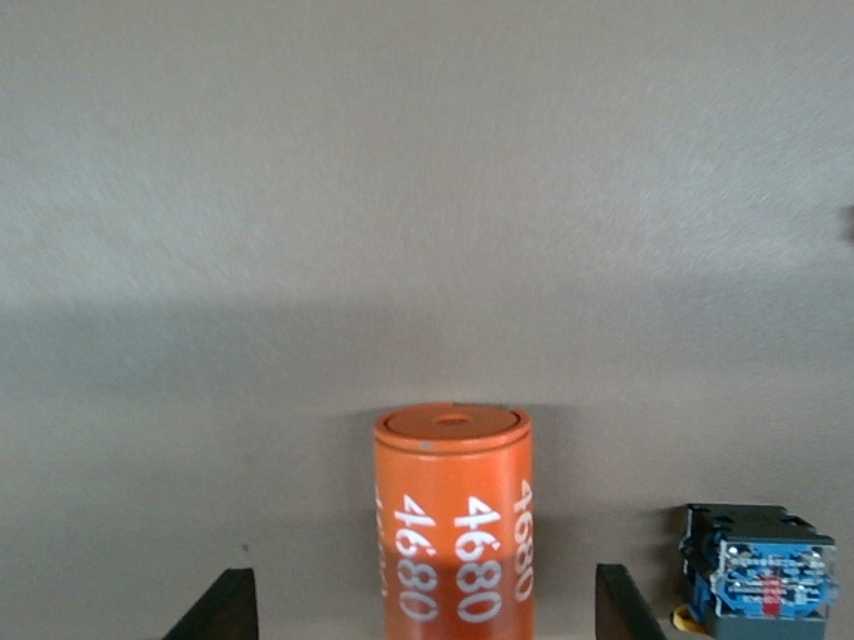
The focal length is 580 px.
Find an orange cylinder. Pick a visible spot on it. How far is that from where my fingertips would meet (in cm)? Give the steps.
Where the fingertips would meet: pixel (429, 579), depth ≈ 16.4 cm
Orange cylinder: pixel (454, 563), depth ≈ 15.2 cm
Forward = object depth − fingertip depth = 15.2 − 16.4 = -1.2 cm
Right of the fingertips ≈ 0.7 cm
Down from the fingertips ≈ -0.9 cm
Distance = √(forward² + right² + down²) = √((-1.2)² + 0.7² + (-0.9)²) = 1.7 cm
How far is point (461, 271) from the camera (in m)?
0.18
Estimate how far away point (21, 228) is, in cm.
17.7
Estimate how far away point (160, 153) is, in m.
0.17
